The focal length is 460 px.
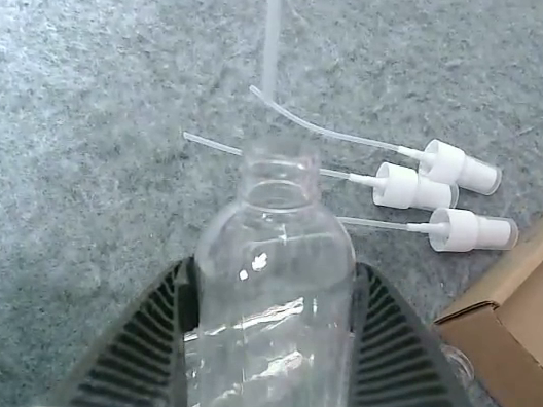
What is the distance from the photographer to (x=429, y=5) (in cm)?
30.1

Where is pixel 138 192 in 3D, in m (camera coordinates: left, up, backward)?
(0.064, 0.005, -0.227)

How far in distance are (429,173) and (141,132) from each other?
0.486 feet

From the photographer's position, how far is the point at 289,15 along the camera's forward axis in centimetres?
28.8

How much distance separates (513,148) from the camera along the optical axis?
0.863ft

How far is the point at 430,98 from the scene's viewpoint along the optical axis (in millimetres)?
270

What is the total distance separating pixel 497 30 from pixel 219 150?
0.669ft

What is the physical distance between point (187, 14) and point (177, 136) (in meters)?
0.083

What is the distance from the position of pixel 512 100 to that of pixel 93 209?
246 millimetres

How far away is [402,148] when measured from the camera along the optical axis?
24.7cm

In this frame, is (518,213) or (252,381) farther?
(518,213)

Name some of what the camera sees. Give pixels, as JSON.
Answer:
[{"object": "clear open bottle", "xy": [276, 263]}]

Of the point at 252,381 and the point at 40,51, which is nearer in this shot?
the point at 252,381

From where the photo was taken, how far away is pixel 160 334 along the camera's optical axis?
0.108m

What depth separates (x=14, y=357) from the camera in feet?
0.633

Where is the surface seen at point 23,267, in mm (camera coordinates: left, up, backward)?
(107, -28, -207)

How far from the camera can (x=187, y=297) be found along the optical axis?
0.126 m
